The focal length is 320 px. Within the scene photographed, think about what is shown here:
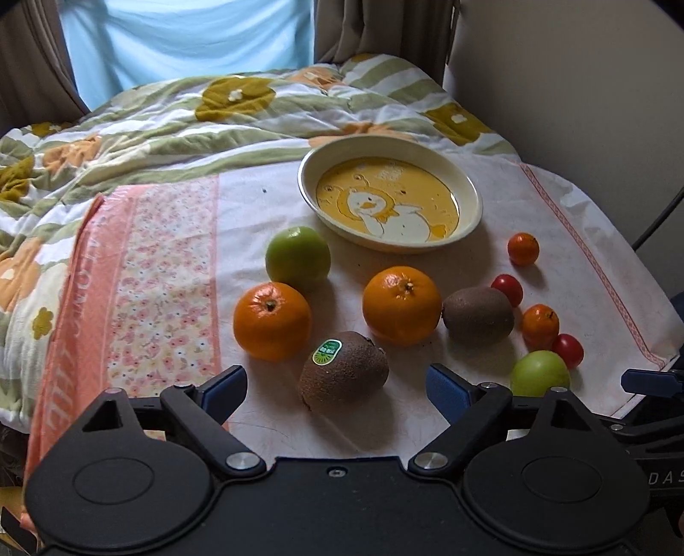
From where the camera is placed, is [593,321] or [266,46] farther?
[266,46]

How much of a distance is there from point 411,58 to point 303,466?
1.57m

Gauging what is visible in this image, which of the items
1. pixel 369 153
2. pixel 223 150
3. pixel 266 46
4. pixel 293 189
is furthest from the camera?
pixel 266 46

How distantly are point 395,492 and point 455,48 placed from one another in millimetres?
1585

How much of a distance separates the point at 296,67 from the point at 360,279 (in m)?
1.42

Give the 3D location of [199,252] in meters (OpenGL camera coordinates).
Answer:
(-0.134, 0.043, -0.289)

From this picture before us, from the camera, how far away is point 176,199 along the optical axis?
1.089 ft

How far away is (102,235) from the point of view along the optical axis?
0.29 m

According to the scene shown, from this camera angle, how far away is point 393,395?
0.23m

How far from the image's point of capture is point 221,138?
704 millimetres

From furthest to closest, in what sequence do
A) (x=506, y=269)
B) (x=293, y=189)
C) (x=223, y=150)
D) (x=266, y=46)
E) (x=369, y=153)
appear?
(x=266, y=46)
(x=223, y=150)
(x=369, y=153)
(x=293, y=189)
(x=506, y=269)

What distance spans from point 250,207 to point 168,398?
278mm

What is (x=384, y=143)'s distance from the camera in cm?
37.0

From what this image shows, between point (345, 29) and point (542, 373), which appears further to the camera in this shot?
point (345, 29)

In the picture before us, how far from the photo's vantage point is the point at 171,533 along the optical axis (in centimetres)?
3.7

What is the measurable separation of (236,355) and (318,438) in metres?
0.09

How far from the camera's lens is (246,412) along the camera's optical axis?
0.21 meters

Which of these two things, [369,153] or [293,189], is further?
[369,153]

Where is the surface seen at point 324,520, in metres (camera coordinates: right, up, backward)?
(-0.002, -0.039, -0.046)

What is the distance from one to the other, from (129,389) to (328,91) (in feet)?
3.42

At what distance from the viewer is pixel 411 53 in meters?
1.09

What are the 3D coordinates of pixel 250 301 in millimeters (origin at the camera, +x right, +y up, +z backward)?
(-60, -3, -215)

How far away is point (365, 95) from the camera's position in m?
0.80
